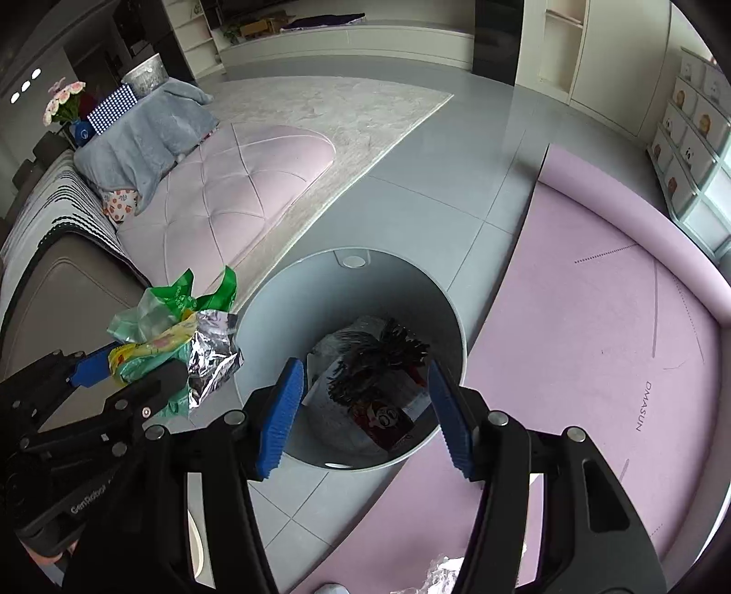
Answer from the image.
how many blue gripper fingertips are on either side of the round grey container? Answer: two of them
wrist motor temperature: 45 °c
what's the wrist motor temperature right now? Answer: the wrist motor is at 45 °c.
Please give distance of the spot at pixel (263, 297) from the spot at pixel (231, 407). (Unit: centimeters) Return JSON. Answer: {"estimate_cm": 35.9}
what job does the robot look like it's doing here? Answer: it looks like it's picking up trash and putting it in a bin.
How far off is the spot at pixel (383, 160) from the purple floor mat located at (594, 347)? (Unit: centimeters) Return JSON. Answer: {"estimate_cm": 76.3}
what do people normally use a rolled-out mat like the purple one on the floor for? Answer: it's normally used for exercise like yoga or stretching.
